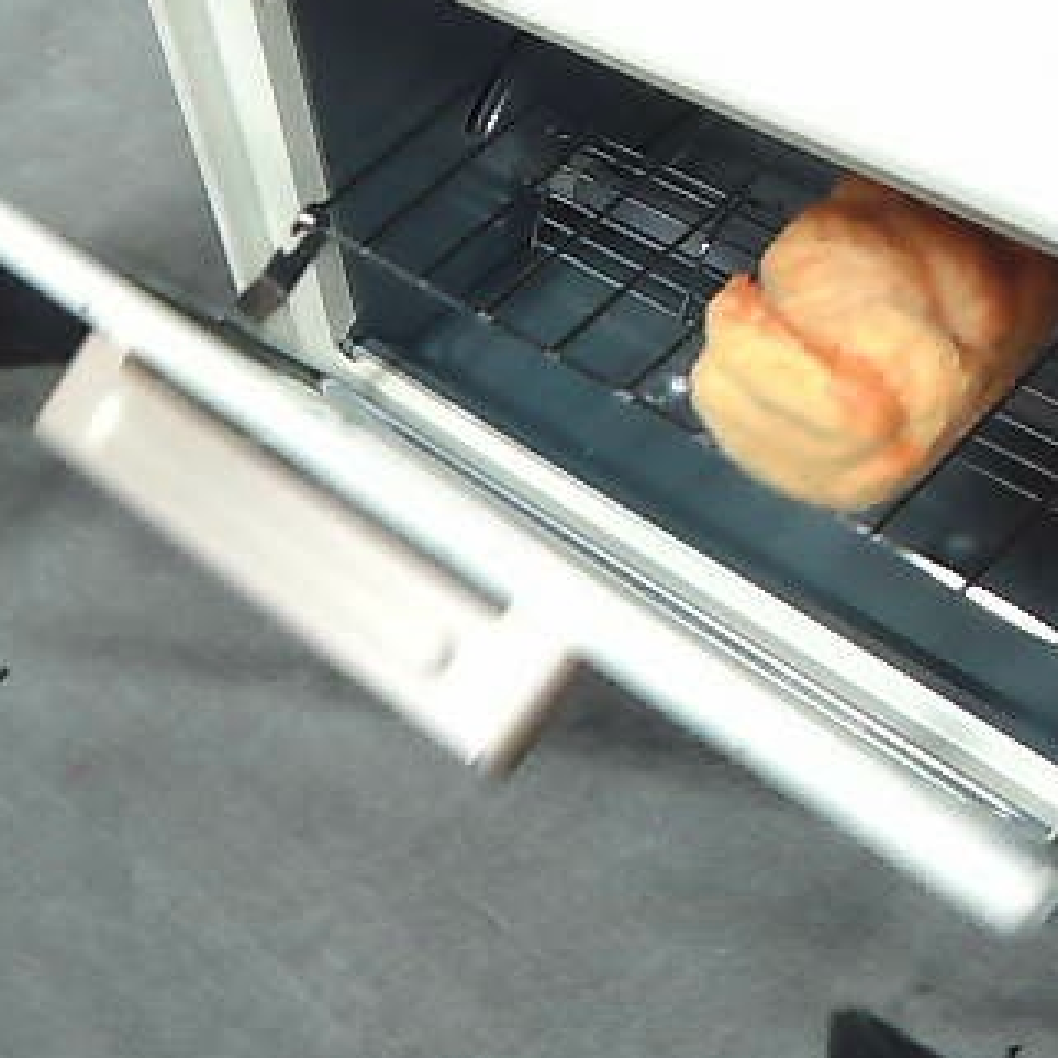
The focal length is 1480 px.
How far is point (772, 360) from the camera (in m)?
0.32
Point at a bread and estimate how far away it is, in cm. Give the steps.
Position in the image: (891, 318)
Endpoints: (774, 237), (967, 430)
Span in pixels = sqrt((967 - 774)^2 + (430 - 237)^2) = 273 px
Physical span ≈ 5.9 cm
Depth = focal length * physical span / span in pixels = 1480 * 5.9 / 273 = 32.0 cm
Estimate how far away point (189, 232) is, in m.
0.58
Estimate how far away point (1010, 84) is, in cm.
24.2
